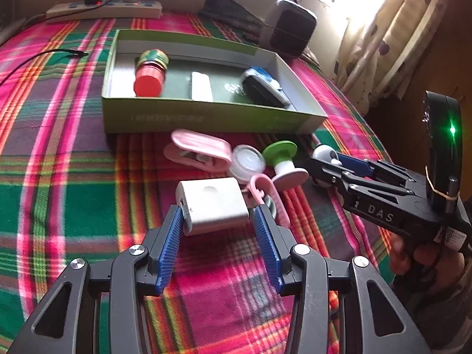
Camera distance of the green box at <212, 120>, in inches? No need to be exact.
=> 7 inches
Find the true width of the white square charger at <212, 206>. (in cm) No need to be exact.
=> 4 centimetres
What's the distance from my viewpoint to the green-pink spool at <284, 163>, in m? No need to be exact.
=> 0.16 metres
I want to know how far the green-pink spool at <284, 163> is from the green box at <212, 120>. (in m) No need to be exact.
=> 0.07 metres
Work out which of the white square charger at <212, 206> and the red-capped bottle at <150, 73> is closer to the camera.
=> the white square charger
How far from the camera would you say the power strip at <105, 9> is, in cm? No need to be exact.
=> 28 centimetres
